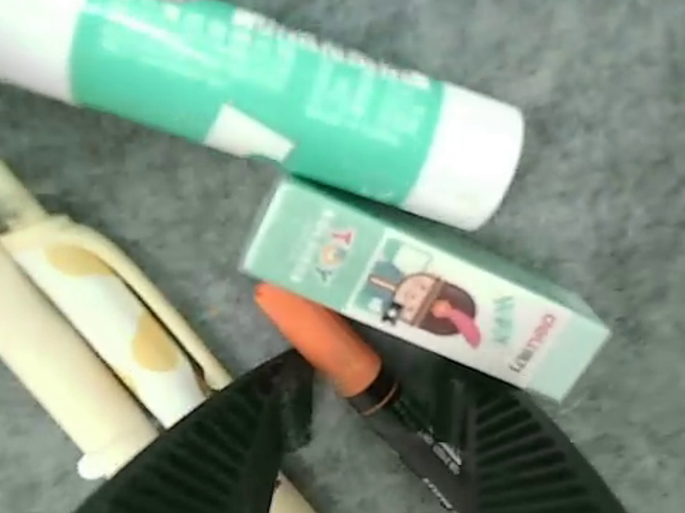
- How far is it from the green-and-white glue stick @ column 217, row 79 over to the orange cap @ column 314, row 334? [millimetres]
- Roughly 46 mm in a straight line.
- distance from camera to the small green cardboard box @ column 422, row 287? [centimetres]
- 9.7 cm or so.
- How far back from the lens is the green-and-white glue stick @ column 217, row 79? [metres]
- The depth is 0.082 m.
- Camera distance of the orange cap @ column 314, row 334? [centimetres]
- It's roughly 10.8 cm from the lens.
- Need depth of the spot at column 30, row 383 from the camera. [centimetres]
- That's 10.9 cm.
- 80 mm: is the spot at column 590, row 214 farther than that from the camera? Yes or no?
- yes
